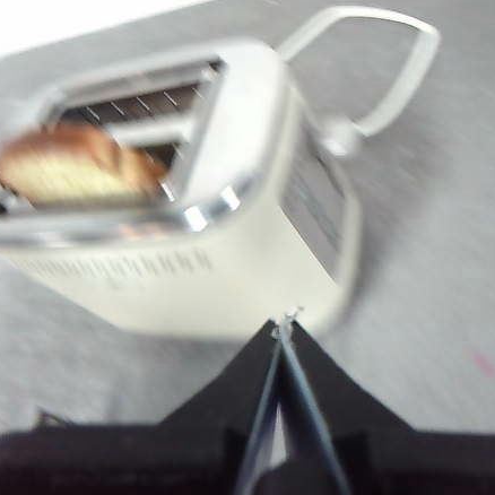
Relative to where the gripper currently aims, the slice at (69, 162) lies 122 mm left and 5 mm up.
Along the tool axis, the toaster at (248, 237) sits beyond the tool tip by 159 mm.
Along where the gripper points, the separation between its tips and the slice at (69, 162) is 164 mm.
Lining my fingers up with the toaster at (248, 237) takes a sideways move of 24 mm left.
